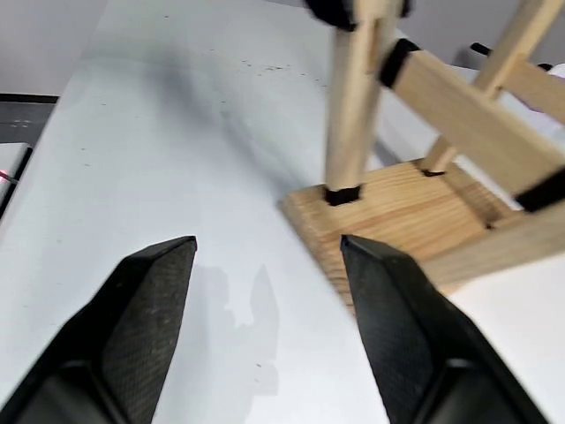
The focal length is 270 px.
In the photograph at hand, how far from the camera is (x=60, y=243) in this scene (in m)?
0.187

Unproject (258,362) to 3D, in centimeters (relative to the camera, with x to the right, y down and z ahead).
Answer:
(-1.1, 7.9, 15.6)

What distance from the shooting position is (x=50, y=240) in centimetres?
18.7

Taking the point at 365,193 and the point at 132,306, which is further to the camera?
the point at 365,193

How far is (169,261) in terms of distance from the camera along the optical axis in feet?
0.261

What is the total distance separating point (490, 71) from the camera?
0.664ft

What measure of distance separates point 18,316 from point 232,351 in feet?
0.413

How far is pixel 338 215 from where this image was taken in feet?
0.738

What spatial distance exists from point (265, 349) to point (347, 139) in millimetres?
150

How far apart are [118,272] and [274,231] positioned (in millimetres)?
158

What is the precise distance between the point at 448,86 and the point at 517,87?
0.352 feet

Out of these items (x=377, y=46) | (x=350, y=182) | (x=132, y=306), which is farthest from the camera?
(x=350, y=182)

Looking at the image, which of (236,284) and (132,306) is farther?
(236,284)

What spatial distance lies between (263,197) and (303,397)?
0.154 m

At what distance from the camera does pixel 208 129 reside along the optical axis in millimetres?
287

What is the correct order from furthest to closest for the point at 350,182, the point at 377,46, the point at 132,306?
the point at 350,182 → the point at 377,46 → the point at 132,306

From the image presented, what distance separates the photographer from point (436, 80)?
0.483 ft

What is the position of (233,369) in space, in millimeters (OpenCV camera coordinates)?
(-25, 80, 151)

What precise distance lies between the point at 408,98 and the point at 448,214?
0.143m

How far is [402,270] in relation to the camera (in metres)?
0.068

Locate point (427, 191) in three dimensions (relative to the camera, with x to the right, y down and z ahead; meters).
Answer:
(0.150, -0.036, 0.269)

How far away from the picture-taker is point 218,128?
0.289 m
